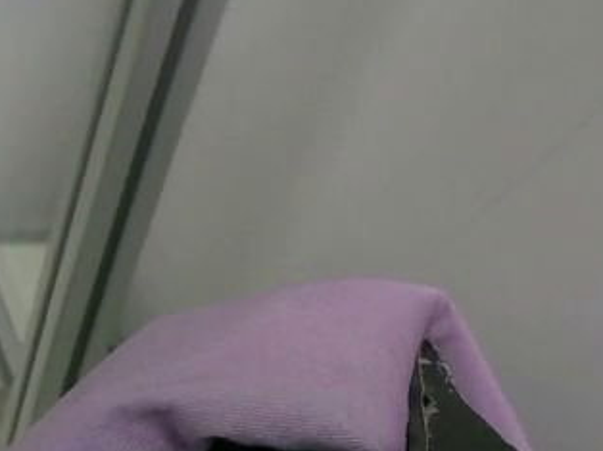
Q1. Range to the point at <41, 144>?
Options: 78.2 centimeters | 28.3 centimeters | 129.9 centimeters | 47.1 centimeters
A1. 78.2 centimeters

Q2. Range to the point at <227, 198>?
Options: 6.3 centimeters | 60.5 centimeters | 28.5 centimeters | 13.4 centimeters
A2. 60.5 centimeters

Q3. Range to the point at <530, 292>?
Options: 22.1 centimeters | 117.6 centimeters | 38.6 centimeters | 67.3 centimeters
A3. 38.6 centimeters

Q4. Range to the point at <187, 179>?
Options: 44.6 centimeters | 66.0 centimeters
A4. 66.0 centimeters

